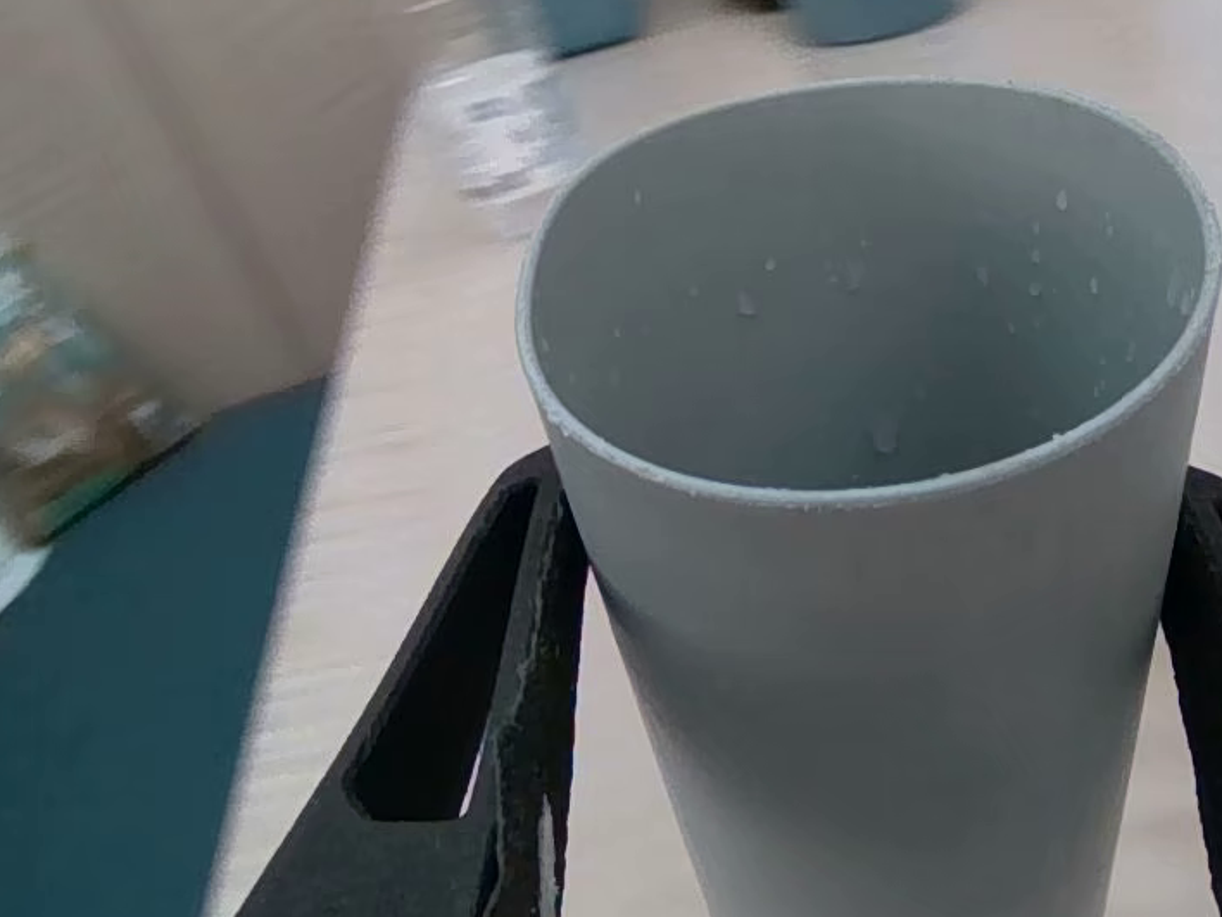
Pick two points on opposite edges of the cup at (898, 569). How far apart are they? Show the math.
Real size ≈ 5.4 cm
Endpoints: (573, 512), (1159, 615)
Apparent size = sqrt((1159 - 573)^2 + (615 - 512)^2) = 595 px
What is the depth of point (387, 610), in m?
0.383
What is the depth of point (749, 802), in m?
0.113
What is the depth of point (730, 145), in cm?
12.4
